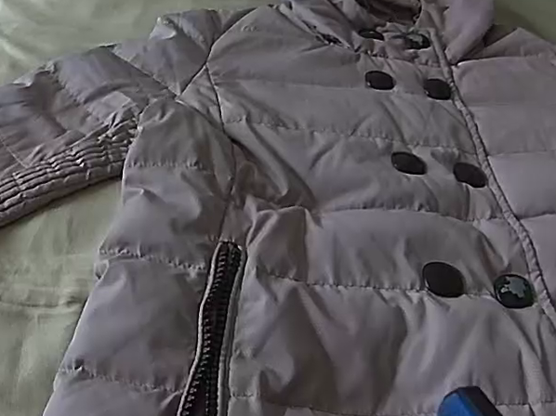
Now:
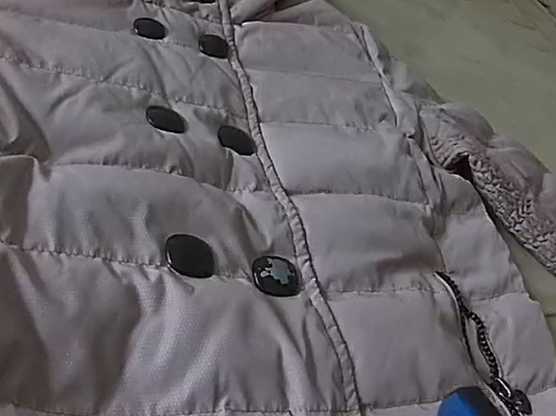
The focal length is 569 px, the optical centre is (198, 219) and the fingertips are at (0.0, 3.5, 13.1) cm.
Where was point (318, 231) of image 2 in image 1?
[546, 248]
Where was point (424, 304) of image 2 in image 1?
out of view
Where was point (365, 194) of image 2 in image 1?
out of view
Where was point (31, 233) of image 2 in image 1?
[312, 271]
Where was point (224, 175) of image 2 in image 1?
[464, 208]
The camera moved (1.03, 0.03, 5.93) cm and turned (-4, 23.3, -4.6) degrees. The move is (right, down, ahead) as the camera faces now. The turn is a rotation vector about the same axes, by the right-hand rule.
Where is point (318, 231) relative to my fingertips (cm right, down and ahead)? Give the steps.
In image 1: (546, 248)
Lens distortion: too large to triangulate
Depth ≈ 32.7 cm
Right of the camera = (x - centre x) · depth / focal length = (318 - 198) · 32.7 / 569 = 6.9 cm
Down from the camera = (y - centre y) · depth / focal length = (231 - 219) · 32.7 / 569 = 0.7 cm
Offset = (right, down, depth) - fingertips = (6.9, 0.7, 32.7) - (0.0, 3.5, 13.1) = (6.9, -2.8, 19.6) cm
Between the fingers? no
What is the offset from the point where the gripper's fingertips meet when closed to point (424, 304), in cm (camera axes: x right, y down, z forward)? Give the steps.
In image 1: out of view, so can't triangulate
Depth ≈ 30.8 cm
Right of the camera ≈ 13.0 cm
Down from the camera ≈ 4.9 cm
Offset = (right, down, depth) - fingertips = (13.0, 4.9, 30.8) - (0.0, 3.5, 13.1) = (13.0, 1.4, 17.7) cm
Between the fingers? no
